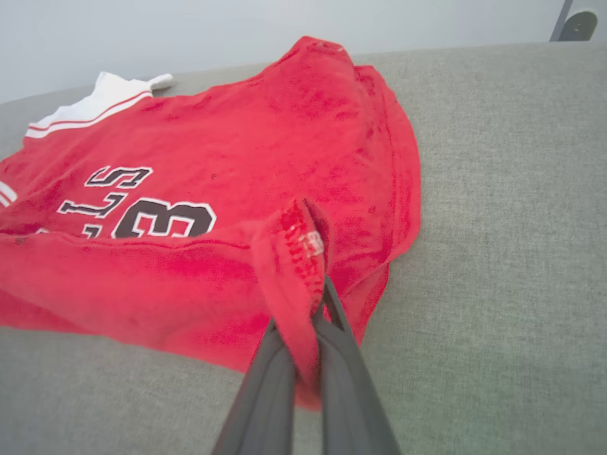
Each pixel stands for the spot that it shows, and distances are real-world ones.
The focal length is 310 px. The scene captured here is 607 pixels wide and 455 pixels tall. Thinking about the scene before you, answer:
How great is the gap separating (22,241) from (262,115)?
0.186 metres

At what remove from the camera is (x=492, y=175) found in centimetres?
19.8

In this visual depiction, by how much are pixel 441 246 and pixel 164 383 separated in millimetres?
182

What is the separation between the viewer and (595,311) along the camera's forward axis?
147mm

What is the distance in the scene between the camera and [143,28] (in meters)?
0.551

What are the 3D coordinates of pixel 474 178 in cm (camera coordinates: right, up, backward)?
(10.9, 3.1, -19.9)

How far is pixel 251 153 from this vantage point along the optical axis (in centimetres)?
24.8

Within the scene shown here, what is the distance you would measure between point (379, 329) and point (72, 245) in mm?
169

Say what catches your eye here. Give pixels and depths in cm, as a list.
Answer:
- pale wall (90, 38): 58.9 cm
- dark round fitting (576, 21): 44.0 cm
- garment (255, 126): 26.3 cm

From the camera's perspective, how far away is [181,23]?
1.740 ft

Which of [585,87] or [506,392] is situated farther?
[585,87]

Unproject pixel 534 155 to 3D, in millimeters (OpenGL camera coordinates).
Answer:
(149, 47, -201)

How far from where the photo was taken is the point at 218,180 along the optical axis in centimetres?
24.1

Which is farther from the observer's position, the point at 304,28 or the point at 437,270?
the point at 304,28

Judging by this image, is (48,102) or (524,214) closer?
(524,214)

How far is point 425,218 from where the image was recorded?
19.1cm

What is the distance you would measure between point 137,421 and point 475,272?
21.0 centimetres

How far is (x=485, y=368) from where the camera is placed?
0.474 ft
